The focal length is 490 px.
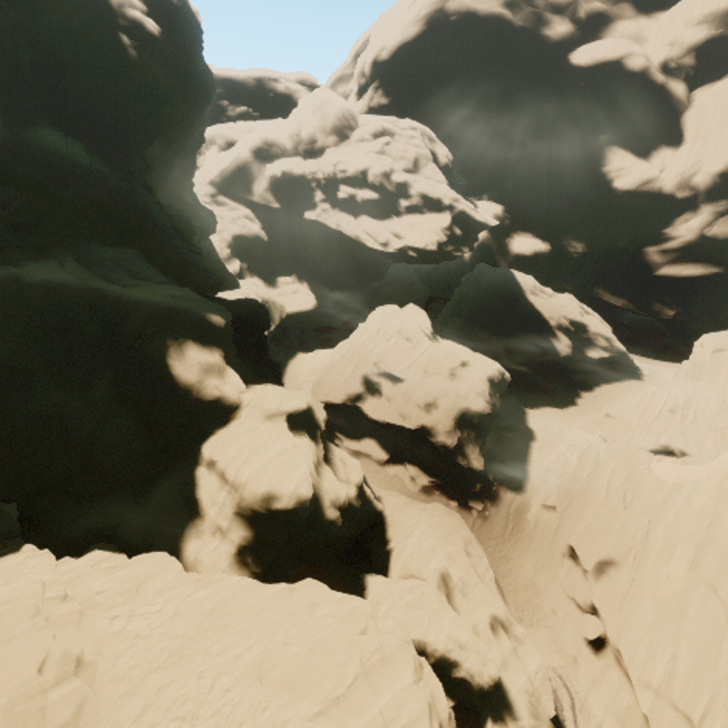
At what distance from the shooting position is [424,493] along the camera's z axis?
3883 cm

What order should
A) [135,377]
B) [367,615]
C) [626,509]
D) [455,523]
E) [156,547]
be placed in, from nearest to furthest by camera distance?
1. [367,615]
2. [156,547]
3. [135,377]
4. [455,523]
5. [626,509]

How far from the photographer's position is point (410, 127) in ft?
213

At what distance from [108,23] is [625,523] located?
48629 millimetres

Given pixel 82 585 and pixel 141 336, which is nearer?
pixel 82 585

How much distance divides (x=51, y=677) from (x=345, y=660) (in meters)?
8.96

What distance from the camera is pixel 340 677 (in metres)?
16.5

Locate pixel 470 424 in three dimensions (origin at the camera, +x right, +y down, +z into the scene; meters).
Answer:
(8.57, 4.88, 42.32)

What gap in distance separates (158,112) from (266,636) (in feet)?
118

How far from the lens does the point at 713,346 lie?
5413cm

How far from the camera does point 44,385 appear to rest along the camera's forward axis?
22453 millimetres

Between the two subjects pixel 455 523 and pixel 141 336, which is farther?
pixel 455 523

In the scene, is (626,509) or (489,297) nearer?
(626,509)

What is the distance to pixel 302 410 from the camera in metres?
27.4

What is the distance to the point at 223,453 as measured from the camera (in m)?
24.2

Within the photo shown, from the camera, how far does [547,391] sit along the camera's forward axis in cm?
5604

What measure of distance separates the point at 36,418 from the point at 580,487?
35120 millimetres

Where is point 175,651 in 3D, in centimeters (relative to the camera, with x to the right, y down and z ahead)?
(-580, 873, 1490)

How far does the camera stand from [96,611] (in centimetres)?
1572

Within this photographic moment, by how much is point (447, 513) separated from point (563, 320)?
35.7 metres

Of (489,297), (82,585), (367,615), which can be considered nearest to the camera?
(82,585)

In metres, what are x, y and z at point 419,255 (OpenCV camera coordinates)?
(5.97, -12.26, 56.02)

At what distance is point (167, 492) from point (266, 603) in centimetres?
903
